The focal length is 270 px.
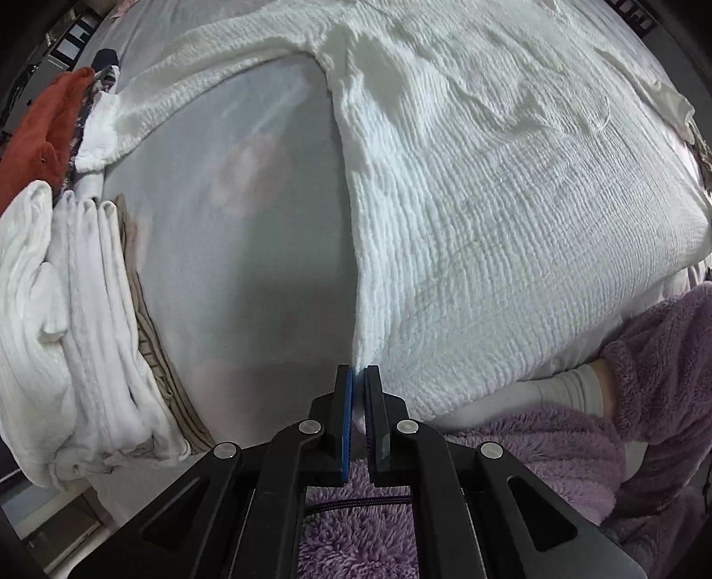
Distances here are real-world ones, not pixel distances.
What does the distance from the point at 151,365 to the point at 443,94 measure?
1.111 feet

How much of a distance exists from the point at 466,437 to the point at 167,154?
0.367m

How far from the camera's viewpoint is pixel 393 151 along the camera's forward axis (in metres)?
0.176

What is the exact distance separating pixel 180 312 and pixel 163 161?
0.496ft

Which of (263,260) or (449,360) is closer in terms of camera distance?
(449,360)

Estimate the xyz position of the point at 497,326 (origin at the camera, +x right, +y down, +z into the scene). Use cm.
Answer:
(9.5, 1.7, 16.5)

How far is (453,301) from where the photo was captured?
170 millimetres

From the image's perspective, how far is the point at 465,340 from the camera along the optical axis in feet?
0.547

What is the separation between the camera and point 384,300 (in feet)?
0.527

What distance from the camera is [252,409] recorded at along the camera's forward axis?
0.199 metres

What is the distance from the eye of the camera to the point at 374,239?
16.2cm

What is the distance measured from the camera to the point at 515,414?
0.605ft

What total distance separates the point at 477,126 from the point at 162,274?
29.6 cm

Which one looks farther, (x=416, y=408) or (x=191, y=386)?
(x=191, y=386)

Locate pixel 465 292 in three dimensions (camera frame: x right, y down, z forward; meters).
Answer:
(0.072, -0.005, 0.170)

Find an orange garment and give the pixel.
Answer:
[40,134]

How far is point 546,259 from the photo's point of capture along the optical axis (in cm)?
16.6
